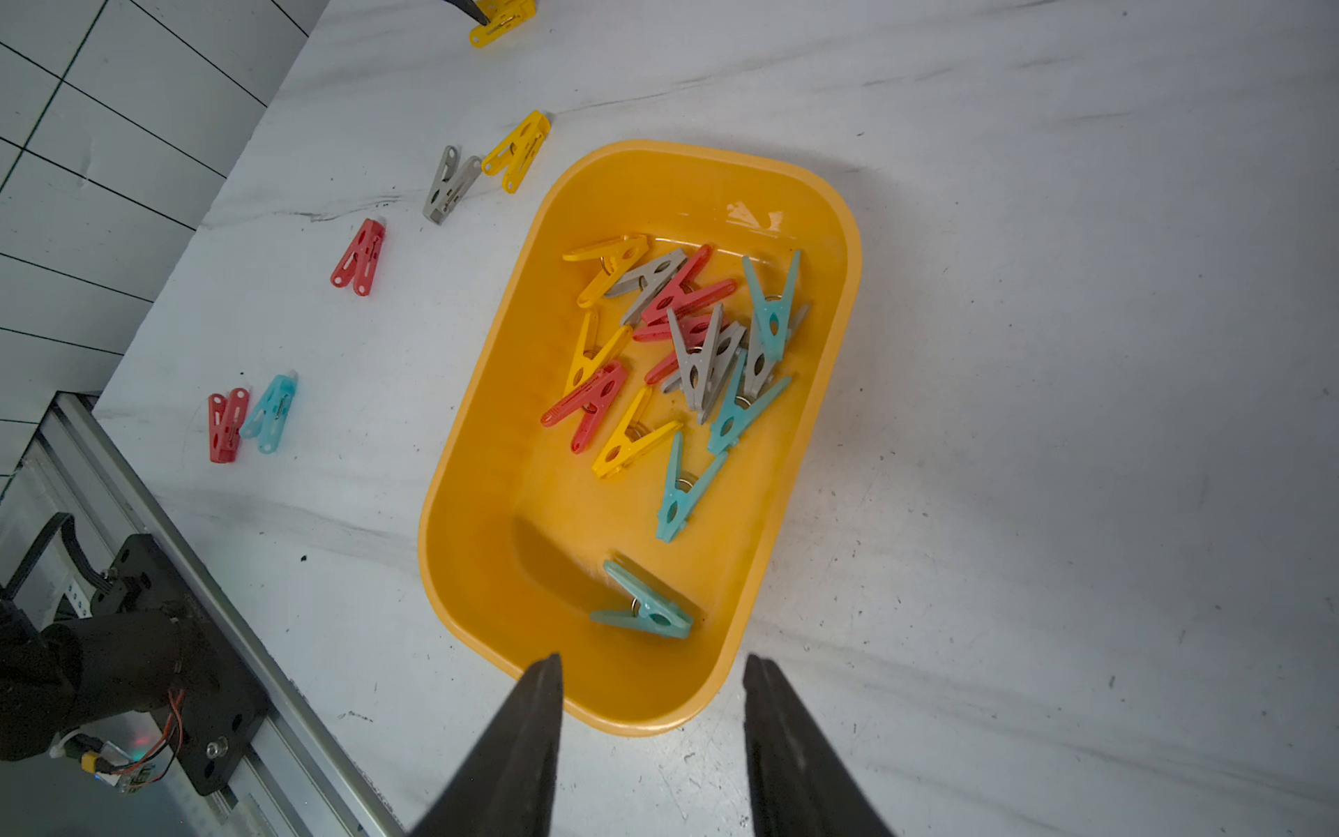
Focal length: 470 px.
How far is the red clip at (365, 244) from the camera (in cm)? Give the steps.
Real size ≈ 5.3 cm
Opposite edges: (350, 286), (375, 220)
Size in pixels = √((375 − 350)² + (286 − 220)²) = 71 px
Depth = focal length × real size ÷ size in pixels = 470 × 5.3 ÷ 71 = 35.1 cm
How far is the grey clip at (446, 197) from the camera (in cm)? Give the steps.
Real size ≈ 5.0 cm
Opposite edges: (435, 223), (463, 159)
Size in pixels = √((463 − 435)² + (223 − 159)²) = 70 px
Depth = focal length × real size ÷ size in pixels = 470 × 5.0 ÷ 70 = 33.6 cm
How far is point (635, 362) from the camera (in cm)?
28.8
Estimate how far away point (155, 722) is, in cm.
34.3
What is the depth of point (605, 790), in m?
0.251
